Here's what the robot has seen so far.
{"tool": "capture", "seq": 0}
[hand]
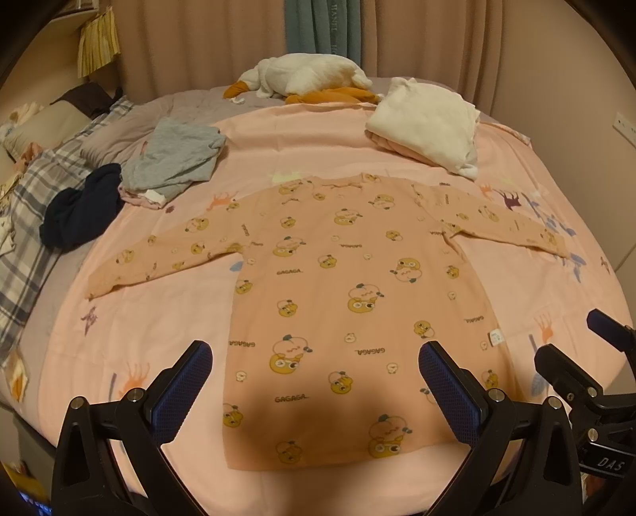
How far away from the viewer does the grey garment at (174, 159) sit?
The estimated depth of the grey garment at (174, 159) from the camera is 47 cm.
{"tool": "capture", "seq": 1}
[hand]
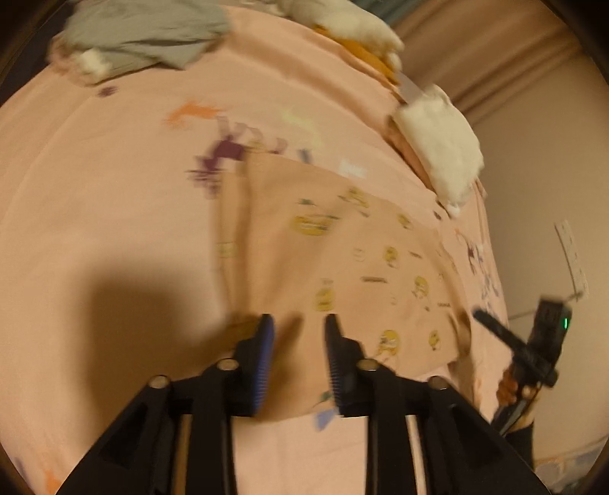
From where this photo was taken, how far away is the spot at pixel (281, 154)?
As far as I can tell, the spot at pixel (281, 154) is 22 cm from the camera.
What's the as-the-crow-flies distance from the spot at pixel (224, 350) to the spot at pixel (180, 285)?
The actual distance between the spot at pixel (224, 350) and the spot at pixel (180, 285) is close to 5 cm.
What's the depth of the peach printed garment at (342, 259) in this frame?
In camera coordinates, the peach printed garment at (342, 259) has a depth of 19 cm.
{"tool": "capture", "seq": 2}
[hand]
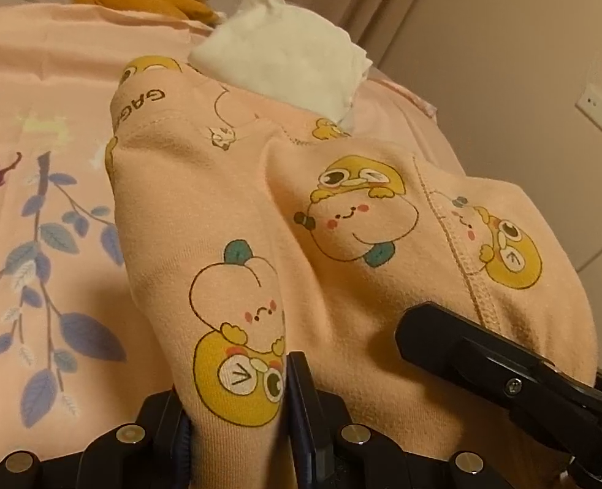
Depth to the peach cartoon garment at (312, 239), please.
The camera is separated from the peach cartoon garment at (312, 239) by 13 cm.
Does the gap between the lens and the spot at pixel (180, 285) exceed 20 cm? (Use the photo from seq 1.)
no
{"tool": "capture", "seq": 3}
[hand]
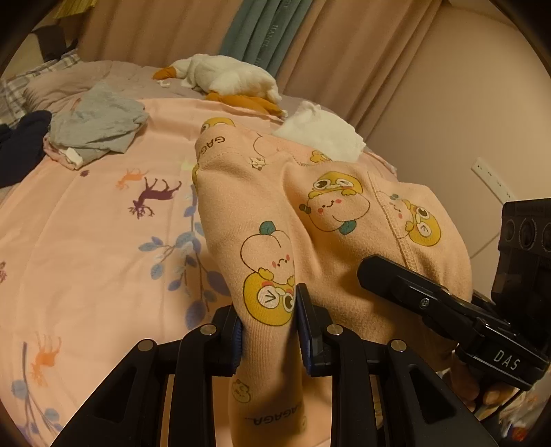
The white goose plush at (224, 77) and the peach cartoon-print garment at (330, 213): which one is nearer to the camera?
Between the white goose plush at (224, 77) and the peach cartoon-print garment at (330, 213), the one closer to the camera is the peach cartoon-print garment.
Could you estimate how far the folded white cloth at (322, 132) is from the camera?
In this image, the depth of the folded white cloth at (322, 132) is roughly 56 cm.
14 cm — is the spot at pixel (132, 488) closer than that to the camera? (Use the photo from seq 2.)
yes
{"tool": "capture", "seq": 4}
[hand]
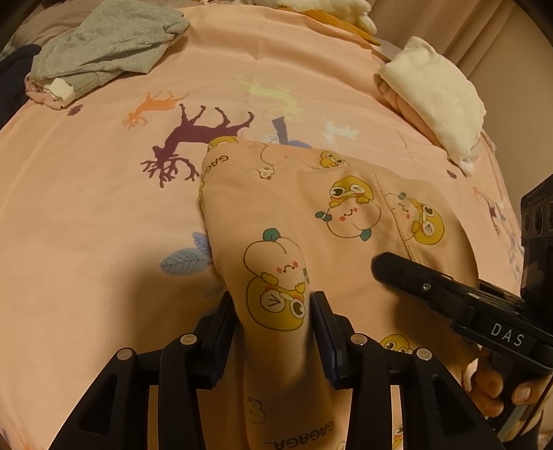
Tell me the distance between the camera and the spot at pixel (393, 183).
As far as I can tell, the spot at pixel (393, 183) is 17 cm from the camera.
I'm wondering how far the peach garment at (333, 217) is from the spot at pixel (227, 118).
Measured point to point, the spot at pixel (227, 118) and the peach garment at (333, 217) are 15 cm apart.
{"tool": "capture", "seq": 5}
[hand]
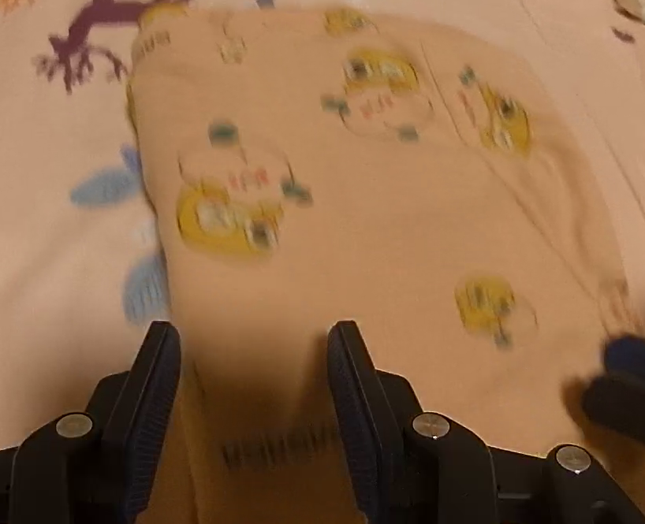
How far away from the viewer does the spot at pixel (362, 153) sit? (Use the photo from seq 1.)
The picture puts the spot at pixel (362, 153) at a depth of 33 cm.
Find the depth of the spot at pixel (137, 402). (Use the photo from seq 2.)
The distance from the camera to the spot at pixel (137, 402) is 21 cm.
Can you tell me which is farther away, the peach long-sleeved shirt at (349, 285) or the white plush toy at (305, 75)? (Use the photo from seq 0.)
Between the peach long-sleeved shirt at (349, 285) and the white plush toy at (305, 75), the more distant from the lens is the white plush toy.
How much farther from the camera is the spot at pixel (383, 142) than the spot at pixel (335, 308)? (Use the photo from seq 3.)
The distance from the camera to the spot at pixel (383, 142) exceeds that to the spot at pixel (335, 308) by 115 cm.
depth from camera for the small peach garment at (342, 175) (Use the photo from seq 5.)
Relative to the camera, the small peach garment at (342, 175) sits at a depth of 16 cm.
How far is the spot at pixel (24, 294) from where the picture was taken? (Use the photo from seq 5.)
The spot at pixel (24, 294) lies at roughly 15 cm from the camera.
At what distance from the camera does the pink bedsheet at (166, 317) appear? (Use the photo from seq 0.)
The range from the camera to the pink bedsheet at (166, 317) is 28 cm.
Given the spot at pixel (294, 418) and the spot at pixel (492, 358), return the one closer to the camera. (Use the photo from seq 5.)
For the spot at pixel (294, 418) versus the spot at pixel (492, 358), closer to the camera is the spot at pixel (294, 418).
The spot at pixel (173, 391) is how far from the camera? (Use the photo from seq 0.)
From the lens, the spot at pixel (173, 391) is about 7 cm away.
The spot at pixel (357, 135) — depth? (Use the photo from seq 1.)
Looking through the camera, the spot at pixel (357, 135) is about 35 cm away.
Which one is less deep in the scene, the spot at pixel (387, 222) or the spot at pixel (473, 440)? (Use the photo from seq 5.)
Looking at the spot at pixel (387, 222) and the spot at pixel (473, 440), the camera sits closer to the spot at pixel (473, 440).
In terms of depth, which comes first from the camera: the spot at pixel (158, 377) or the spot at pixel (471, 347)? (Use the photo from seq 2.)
Weighing the spot at pixel (158, 377) against the spot at pixel (471, 347) for camera distance, the nearer is the spot at pixel (471, 347).
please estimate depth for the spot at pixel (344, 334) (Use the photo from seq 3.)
Measured from the camera, the spot at pixel (344, 334) is 7 cm away.
